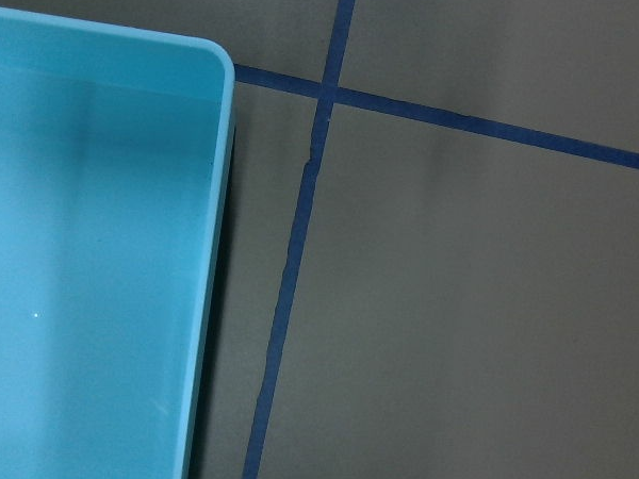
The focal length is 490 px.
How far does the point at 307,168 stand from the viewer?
32.2cm

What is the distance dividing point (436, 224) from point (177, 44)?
0.651ft

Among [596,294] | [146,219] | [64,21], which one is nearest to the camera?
[64,21]

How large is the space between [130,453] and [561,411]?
301 mm

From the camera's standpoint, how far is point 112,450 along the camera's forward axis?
0.33 metres

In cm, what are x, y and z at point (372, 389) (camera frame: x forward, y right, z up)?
(33.9, 3.6, -10.3)

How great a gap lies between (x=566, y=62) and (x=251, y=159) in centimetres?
21.7

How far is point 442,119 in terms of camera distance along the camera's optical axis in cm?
32.5

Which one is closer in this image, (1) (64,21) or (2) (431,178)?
(1) (64,21)

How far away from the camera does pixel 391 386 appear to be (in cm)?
34.0

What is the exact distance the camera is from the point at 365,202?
327mm

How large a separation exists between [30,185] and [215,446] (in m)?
0.21

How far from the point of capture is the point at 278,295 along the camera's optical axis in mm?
329

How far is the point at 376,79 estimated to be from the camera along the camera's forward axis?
320 mm

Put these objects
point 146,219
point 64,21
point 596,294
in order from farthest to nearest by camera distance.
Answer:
1. point 596,294
2. point 146,219
3. point 64,21

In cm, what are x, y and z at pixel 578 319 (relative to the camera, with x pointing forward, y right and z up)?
(34.4, 18.1, -5.6)

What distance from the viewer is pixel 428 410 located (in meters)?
0.34

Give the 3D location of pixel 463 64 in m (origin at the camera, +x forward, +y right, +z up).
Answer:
(0.322, 0.094, 0.115)

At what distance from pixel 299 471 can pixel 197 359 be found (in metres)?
0.12

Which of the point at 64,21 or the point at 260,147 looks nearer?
the point at 64,21

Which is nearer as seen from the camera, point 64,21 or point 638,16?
point 64,21

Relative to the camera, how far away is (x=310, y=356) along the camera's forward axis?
1.097 feet

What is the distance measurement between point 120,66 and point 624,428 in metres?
0.41
